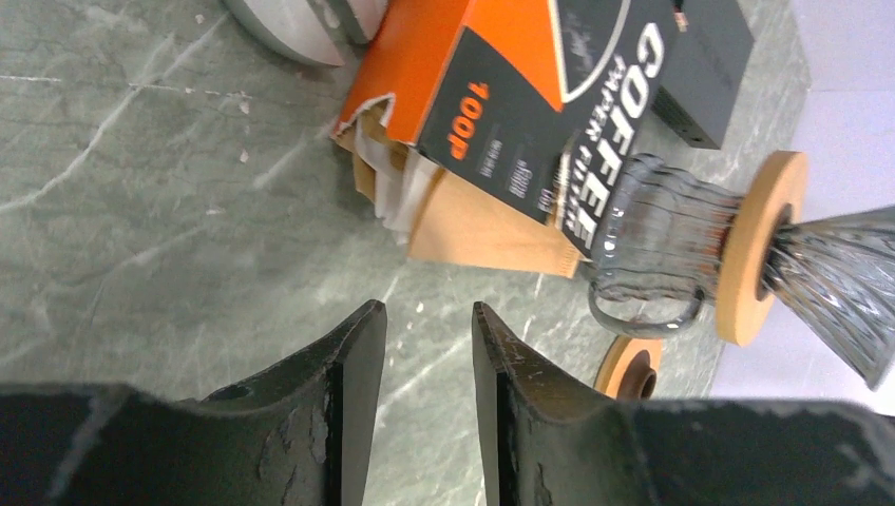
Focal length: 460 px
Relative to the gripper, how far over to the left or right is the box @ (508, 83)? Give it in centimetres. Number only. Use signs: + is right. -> +2.6
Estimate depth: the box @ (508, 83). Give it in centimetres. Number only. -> 15.2
